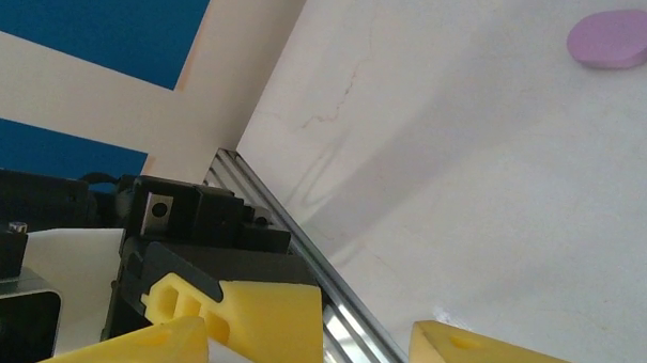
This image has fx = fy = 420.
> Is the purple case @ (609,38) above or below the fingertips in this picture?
above
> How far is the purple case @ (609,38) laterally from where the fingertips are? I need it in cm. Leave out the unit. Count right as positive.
23.3
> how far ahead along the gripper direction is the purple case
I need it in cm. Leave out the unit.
27.4
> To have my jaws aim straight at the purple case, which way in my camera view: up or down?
up
